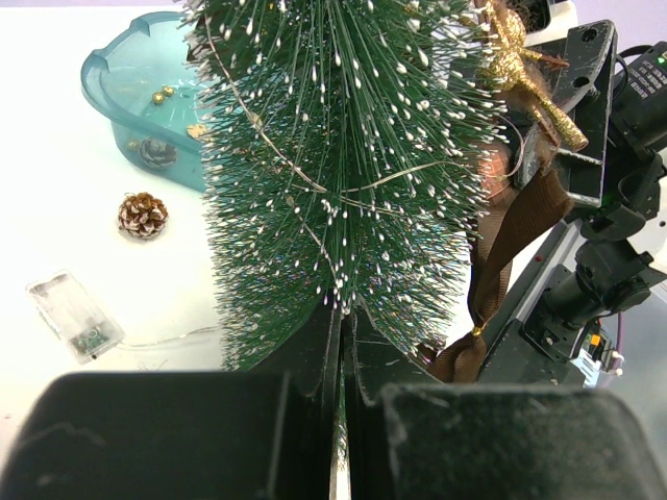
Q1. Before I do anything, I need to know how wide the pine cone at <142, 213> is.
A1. Around 0.042 m across.

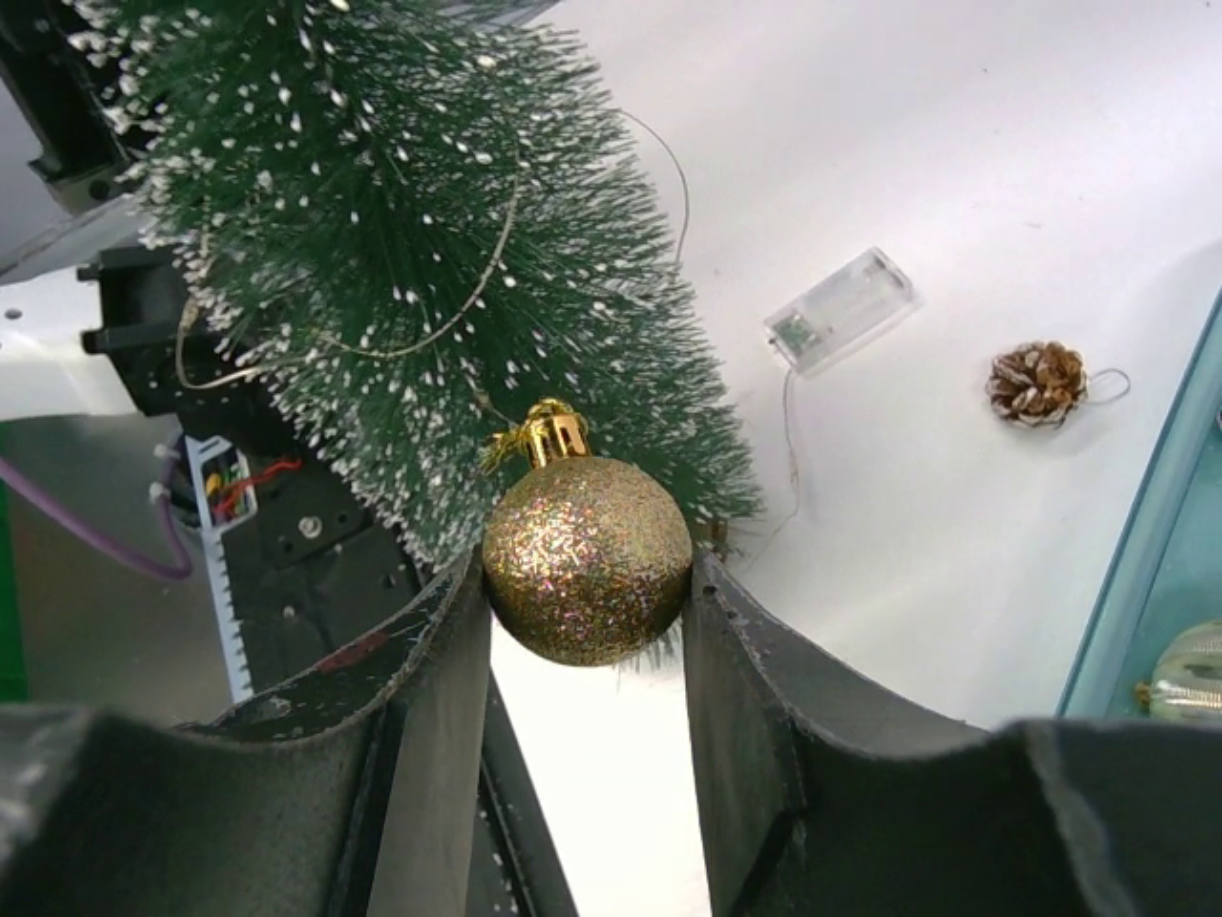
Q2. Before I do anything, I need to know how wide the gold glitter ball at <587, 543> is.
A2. Around 0.035 m across.

